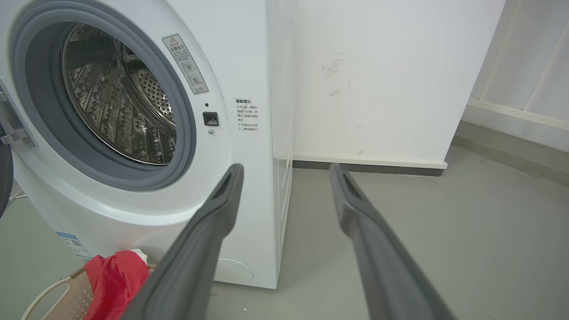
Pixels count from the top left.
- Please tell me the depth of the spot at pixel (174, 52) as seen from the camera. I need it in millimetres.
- roughly 299 mm
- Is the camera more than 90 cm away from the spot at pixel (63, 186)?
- no
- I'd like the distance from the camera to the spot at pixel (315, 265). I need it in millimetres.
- roughly 637 mm
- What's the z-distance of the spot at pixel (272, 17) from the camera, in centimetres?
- roughly 26.9 cm
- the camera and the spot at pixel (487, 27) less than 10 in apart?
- no
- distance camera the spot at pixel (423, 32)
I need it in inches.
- roughly 28.2 in
